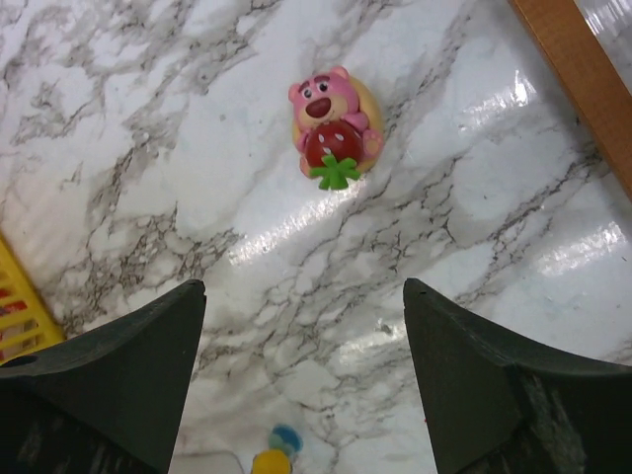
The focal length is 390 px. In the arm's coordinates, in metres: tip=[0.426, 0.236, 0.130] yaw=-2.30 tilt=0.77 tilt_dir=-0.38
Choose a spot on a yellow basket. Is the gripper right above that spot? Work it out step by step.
Yellow basket: at (30, 330)
Going straight down, the gripper lands at: (362, 243)
Offset right in the picture ~ -0.272 m
Offset up in the picture ~ -0.080 m
Picture right, in the arm's axes = (cos(yaw), sin(yaw)) = (cos(-2.30), sin(-2.30)) = (-0.666, -0.746)
Picture up, in the arm's axes = (-sin(yaw), cos(yaw)) = (0.746, -0.666)
Move = offset right * picture right + offset up * picture up = -0.272 * (-0.666, -0.746) + (-0.080) * (0.746, -0.666) = (0.121, 0.256) m
Goal = tip + move = (0.426, 0.236) + (0.121, 0.256) = (0.547, 0.492) m
Distance to move = sqrt(0.121**2 + 0.256**2) = 0.283 m
Lined up (within 0.02 m)? 0.283 >= 0.02, so no
